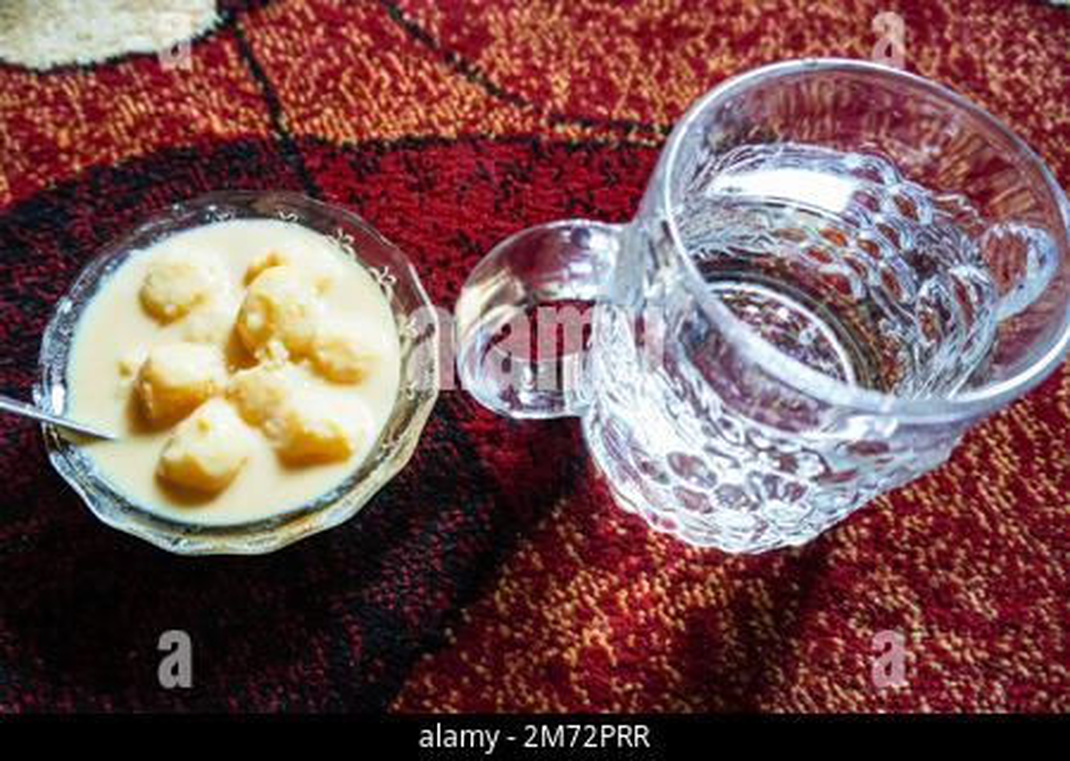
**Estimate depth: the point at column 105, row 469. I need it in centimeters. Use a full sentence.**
The point at column 105, row 469 is at a depth of 48.6 cm.

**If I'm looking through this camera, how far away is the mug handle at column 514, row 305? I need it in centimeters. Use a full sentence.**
The mug handle at column 514, row 305 is at a depth of 48.1 cm.

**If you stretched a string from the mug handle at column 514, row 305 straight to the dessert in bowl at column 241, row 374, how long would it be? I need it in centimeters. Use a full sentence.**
A string stretched from the mug handle at column 514, row 305 to the dessert in bowl at column 241, row 374 would measure 7.9 cm.

